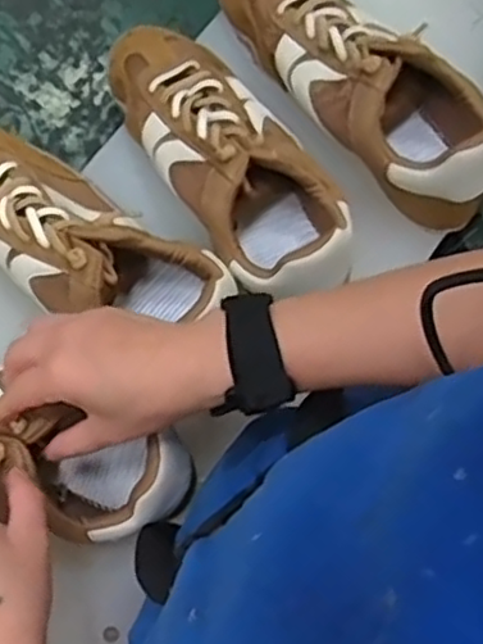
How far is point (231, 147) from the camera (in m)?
0.50
